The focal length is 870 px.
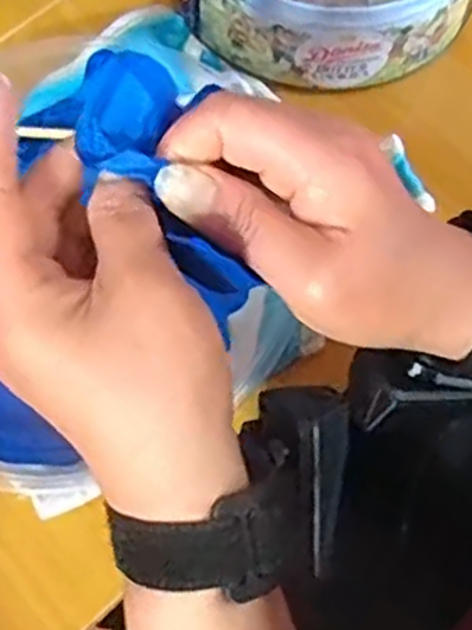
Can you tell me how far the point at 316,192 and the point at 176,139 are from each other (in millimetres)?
51

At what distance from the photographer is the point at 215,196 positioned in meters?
0.294

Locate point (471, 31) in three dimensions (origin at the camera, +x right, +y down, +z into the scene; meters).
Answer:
(0.136, -0.165, 0.493)

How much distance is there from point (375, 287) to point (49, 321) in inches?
4.30

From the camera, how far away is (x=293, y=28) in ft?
1.445

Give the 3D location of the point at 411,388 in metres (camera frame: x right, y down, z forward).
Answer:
(0.072, 0.030, 0.360)

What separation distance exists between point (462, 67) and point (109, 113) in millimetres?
272

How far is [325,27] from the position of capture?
0.433 metres

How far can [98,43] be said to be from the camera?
1.494 feet

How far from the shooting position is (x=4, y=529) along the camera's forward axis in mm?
421

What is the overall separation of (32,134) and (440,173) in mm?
223

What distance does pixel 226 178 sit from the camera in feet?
0.974

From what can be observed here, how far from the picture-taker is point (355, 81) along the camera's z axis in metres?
0.478

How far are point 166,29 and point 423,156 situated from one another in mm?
165

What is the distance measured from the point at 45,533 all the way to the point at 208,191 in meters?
0.209

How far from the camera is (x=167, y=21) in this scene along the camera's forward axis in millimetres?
497

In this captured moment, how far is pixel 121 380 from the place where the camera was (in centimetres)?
27.2

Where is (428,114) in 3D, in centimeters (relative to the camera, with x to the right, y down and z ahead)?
(10.8, -11.3, 48.1)
